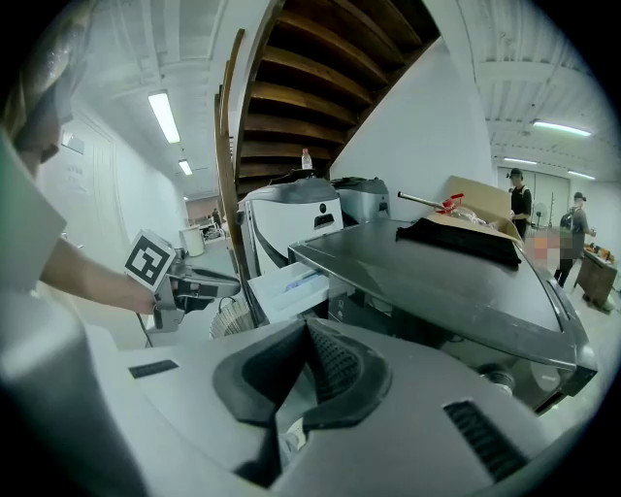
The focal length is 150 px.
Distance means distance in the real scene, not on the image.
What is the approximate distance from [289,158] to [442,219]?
5.047 feet

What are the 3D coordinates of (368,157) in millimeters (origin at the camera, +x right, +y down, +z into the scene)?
(639, -979, 1408)

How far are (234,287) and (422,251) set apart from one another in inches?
15.63

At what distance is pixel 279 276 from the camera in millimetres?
364

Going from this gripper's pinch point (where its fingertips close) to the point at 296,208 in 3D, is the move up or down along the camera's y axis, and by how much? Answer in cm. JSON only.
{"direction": "up", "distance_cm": 23.5}

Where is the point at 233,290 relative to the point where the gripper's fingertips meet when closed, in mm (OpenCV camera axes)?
(-126, 23, 126)

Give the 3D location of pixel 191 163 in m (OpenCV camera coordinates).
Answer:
(-3.208, -2.260, 3.020)

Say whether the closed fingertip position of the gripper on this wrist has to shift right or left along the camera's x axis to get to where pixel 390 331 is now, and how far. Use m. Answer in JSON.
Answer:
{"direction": "right", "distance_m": 0.115}

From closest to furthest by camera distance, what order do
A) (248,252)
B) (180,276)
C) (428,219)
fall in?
1. (180,276)
2. (428,219)
3. (248,252)

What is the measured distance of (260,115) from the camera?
0.945m

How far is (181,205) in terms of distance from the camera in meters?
3.799

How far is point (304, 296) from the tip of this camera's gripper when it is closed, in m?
0.183

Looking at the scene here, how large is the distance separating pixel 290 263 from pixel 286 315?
201 mm

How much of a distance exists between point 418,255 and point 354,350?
298 millimetres

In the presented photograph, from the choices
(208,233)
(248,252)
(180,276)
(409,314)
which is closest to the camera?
(409,314)

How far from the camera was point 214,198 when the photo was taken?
4824 millimetres

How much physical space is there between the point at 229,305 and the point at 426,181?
1.889 meters

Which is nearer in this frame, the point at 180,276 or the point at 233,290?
the point at 180,276

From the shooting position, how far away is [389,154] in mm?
1230

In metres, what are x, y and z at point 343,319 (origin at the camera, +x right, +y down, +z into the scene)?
(0.061, 0.132, 0.246)

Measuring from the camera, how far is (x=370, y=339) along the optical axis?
0.239 feet

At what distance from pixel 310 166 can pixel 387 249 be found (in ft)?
2.561

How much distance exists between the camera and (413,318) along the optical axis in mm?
139

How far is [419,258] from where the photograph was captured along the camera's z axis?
26.2cm

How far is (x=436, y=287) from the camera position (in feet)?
0.555

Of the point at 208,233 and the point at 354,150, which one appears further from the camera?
the point at 208,233
